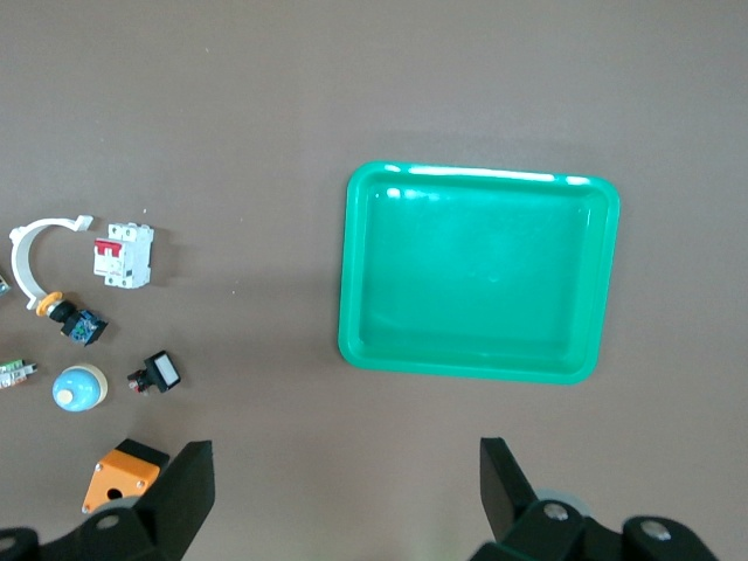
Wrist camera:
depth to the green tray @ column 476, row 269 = 0.588 metres
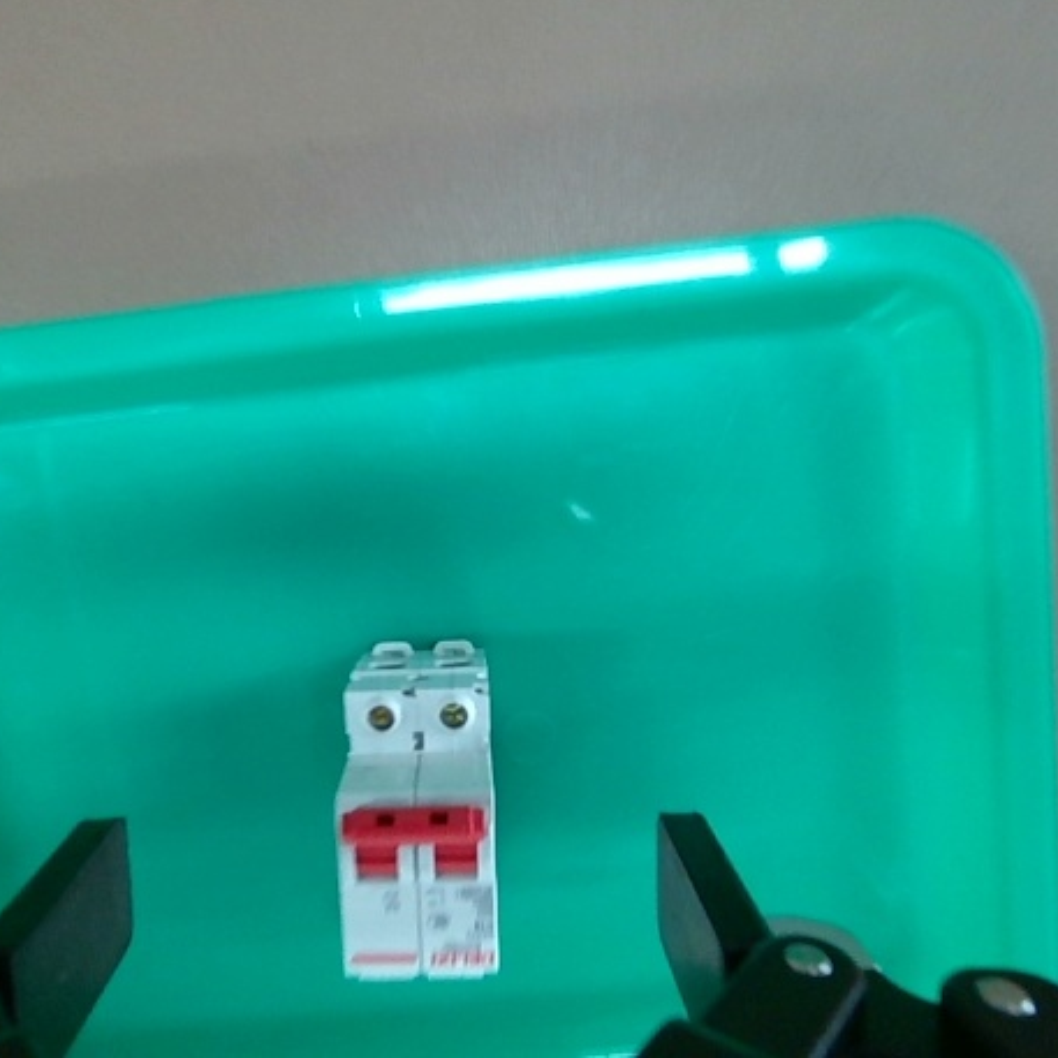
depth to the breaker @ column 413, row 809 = 0.198 metres
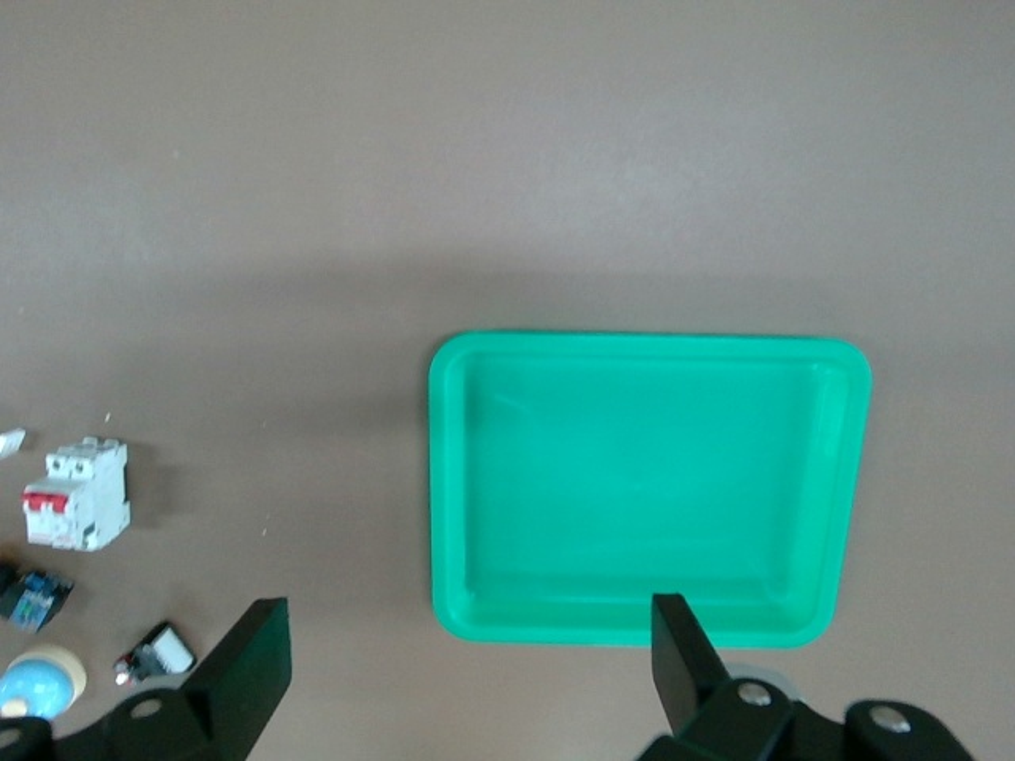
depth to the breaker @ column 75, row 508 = 0.451 metres
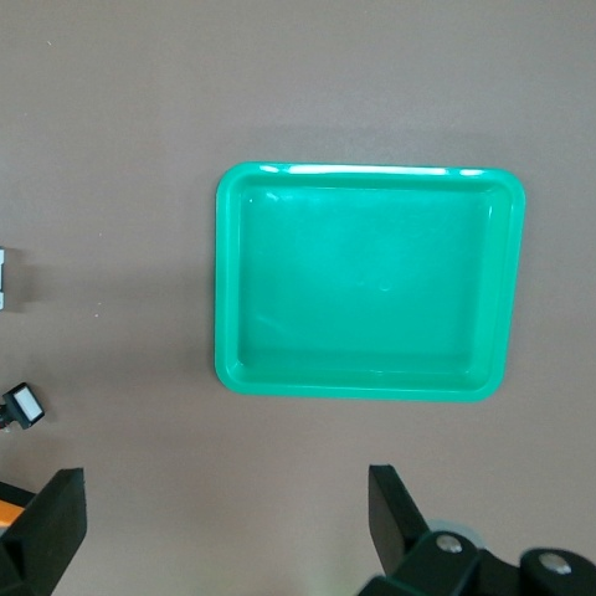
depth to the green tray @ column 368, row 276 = 0.558 metres
